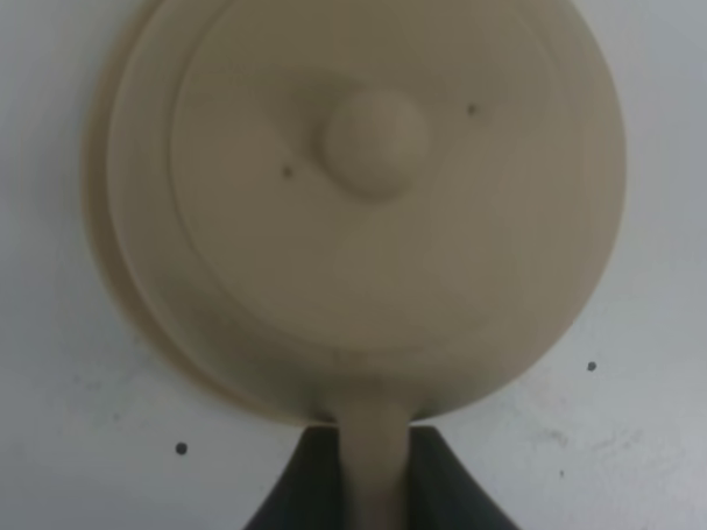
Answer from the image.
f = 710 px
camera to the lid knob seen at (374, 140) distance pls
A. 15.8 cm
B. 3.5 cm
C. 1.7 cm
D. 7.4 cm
A
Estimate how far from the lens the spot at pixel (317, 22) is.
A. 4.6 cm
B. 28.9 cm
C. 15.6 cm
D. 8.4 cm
C
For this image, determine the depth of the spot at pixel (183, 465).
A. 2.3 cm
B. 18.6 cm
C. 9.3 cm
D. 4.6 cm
B
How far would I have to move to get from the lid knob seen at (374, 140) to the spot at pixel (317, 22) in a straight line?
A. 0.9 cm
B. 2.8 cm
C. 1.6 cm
B
